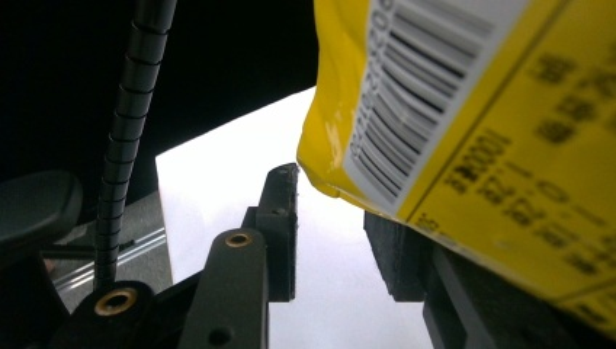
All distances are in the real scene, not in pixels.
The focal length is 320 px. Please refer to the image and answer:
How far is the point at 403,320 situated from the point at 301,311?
6.1cm

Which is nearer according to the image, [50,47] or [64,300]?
[50,47]

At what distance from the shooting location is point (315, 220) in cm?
24.5

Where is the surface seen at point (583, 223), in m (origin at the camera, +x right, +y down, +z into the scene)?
(0.037, 0.007, 0.042)

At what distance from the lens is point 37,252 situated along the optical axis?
0.202 m

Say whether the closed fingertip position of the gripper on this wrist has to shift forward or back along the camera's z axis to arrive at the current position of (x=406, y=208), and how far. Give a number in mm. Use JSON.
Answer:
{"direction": "back", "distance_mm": 53}

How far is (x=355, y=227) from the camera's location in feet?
0.758

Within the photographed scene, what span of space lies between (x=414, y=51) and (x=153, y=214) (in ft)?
4.858

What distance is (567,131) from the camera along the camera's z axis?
0.038 meters

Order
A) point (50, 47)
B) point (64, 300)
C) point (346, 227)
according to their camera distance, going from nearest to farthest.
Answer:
point (346, 227) < point (50, 47) < point (64, 300)

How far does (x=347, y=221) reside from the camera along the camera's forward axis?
0.775 feet

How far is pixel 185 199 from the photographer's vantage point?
30.1cm

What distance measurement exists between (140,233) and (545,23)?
4.796 feet

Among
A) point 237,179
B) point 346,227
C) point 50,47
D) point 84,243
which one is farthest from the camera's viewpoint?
point 84,243

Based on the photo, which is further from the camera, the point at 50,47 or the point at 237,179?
the point at 50,47

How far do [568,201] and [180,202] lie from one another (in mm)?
302

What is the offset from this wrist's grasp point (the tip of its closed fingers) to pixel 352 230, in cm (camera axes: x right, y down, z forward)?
(2.4, 3.5, 11.8)

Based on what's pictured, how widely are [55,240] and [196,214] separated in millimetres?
105

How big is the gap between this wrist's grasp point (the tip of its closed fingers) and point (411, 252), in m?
0.041

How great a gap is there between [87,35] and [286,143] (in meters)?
0.603

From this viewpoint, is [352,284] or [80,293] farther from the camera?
[80,293]

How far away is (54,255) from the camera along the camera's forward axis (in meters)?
1.176

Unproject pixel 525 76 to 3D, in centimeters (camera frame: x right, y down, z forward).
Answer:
(2.6, -1.2, 3.7)

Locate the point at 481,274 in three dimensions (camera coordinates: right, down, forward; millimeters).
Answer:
(33, 19, 60)

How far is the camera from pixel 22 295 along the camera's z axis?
0.657 feet

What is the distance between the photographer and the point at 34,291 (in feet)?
0.669

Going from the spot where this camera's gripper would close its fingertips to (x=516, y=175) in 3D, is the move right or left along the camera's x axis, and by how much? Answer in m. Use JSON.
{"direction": "right", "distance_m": 0.020}
